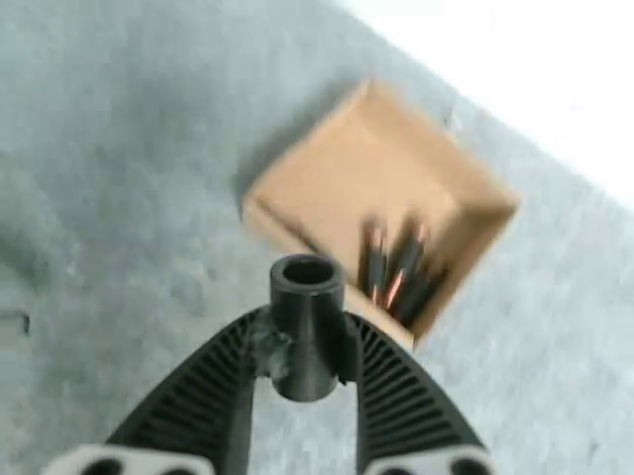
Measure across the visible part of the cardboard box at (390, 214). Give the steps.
Physical size ≈ 15.5 cm
Edges: (301, 140), (465, 277)
Size in pixels = √((465 − 301)² + (277 − 140)²) = 214 px
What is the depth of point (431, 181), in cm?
39.0
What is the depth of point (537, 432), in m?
0.347
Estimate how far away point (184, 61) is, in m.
0.380
